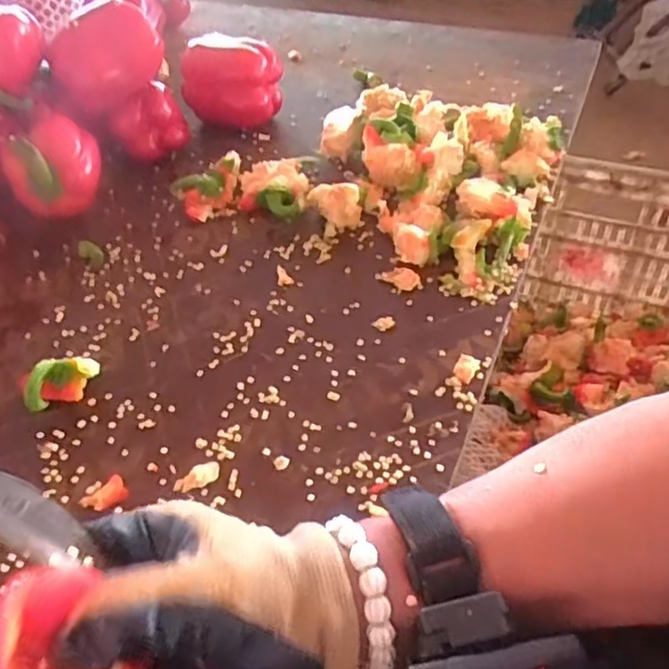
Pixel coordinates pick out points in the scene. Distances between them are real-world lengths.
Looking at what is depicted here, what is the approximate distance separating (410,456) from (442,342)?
3.67 inches

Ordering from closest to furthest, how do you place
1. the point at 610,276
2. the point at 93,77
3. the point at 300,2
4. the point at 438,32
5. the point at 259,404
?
the point at 259,404 → the point at 93,77 → the point at 438,32 → the point at 610,276 → the point at 300,2

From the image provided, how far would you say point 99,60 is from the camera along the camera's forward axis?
52.5 cm

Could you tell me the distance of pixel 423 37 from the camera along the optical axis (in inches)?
30.52

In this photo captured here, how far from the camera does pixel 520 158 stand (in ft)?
1.841

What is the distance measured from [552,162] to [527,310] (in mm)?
405

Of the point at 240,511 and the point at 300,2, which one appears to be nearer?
the point at 240,511

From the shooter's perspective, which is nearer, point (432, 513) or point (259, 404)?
point (432, 513)

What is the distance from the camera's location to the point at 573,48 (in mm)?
731

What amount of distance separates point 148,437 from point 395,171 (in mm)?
294

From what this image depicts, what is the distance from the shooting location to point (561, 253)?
89.1 cm

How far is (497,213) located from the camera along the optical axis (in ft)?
1.690

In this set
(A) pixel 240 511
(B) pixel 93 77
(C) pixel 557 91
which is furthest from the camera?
(C) pixel 557 91

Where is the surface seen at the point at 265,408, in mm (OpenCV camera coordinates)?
(-45, 48, 422)

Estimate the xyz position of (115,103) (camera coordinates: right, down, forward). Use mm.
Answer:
(-191, -201, 561)

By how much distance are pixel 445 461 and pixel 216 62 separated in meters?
0.435

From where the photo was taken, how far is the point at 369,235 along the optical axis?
1.739 feet

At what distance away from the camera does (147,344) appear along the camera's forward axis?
0.465 metres

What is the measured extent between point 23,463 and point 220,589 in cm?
22.6

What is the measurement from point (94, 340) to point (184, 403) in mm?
96

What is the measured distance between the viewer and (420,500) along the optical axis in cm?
28.5

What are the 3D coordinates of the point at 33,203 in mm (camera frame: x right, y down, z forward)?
(-255, -111, 546)

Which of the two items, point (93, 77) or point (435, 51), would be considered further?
point (435, 51)
